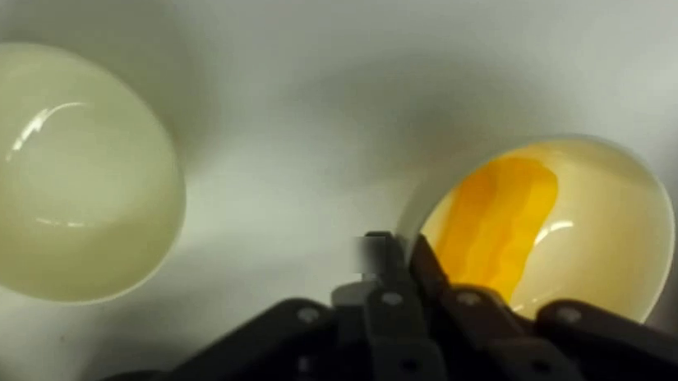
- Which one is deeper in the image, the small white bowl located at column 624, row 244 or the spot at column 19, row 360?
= spot at column 19, row 360
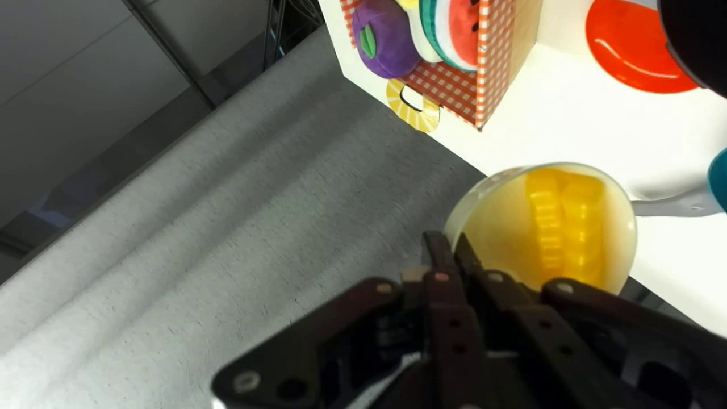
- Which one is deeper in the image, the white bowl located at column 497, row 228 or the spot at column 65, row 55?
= spot at column 65, row 55
